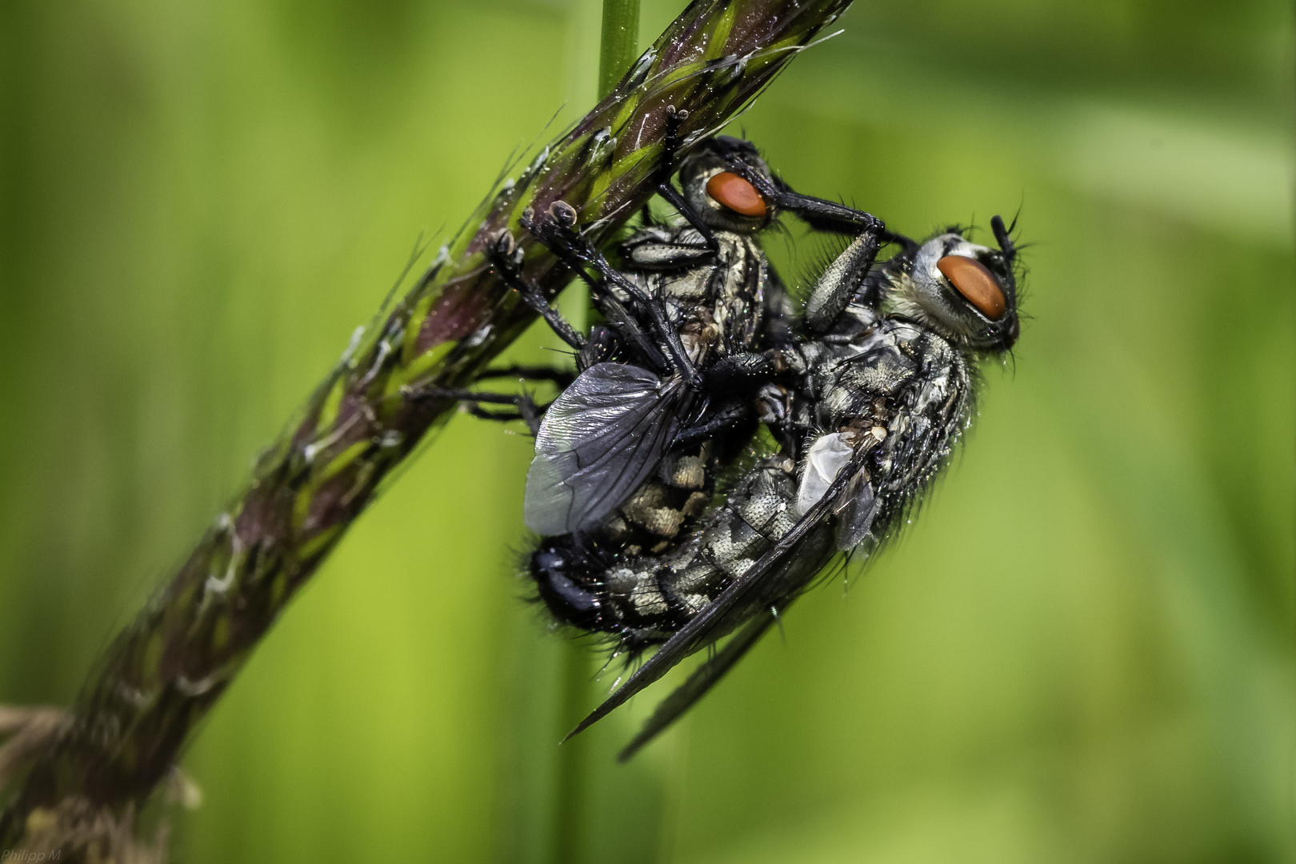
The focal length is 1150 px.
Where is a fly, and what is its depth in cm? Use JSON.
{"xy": [823, 469], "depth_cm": 2.3}
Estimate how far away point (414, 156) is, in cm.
2.7
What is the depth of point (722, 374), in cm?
2.2
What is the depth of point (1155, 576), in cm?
3.1
